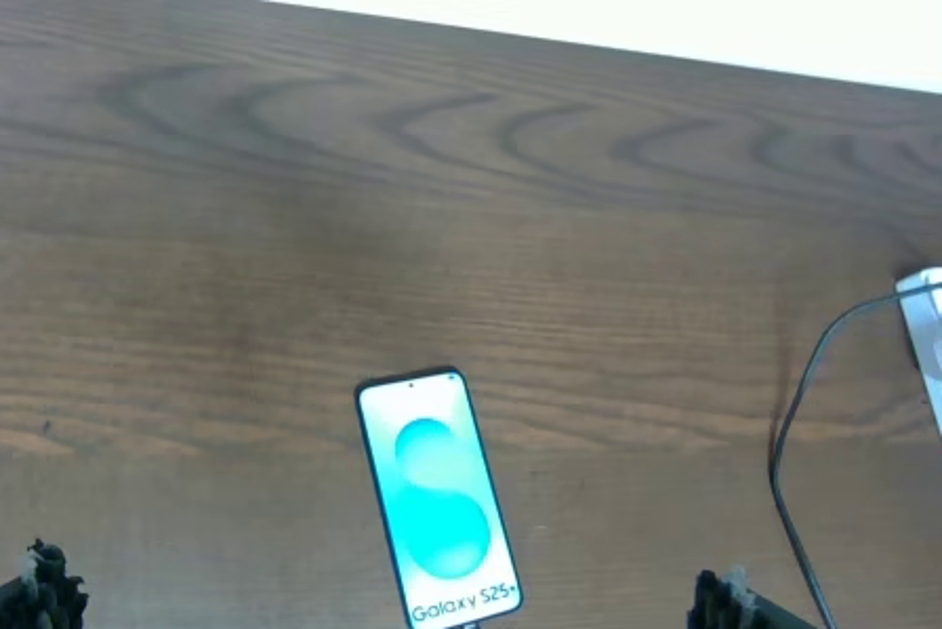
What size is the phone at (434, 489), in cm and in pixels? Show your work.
True size: about 15.9 cm
Endpoints: (406, 375), (468, 624)
Size in the image = sqrt((468 - 406)^2 + (624 - 375)^2) = 257 px
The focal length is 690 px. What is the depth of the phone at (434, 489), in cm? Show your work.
Distance = focal length * true size / size in the image = 690 * 15.9 / 257 = 42.7 cm
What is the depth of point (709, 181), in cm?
56.9
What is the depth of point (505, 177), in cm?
52.4
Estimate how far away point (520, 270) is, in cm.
50.2
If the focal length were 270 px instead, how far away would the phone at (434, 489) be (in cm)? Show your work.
Distance = focal length * true size / size in the image = 270 * 15.9 / 257 = 16.7 cm
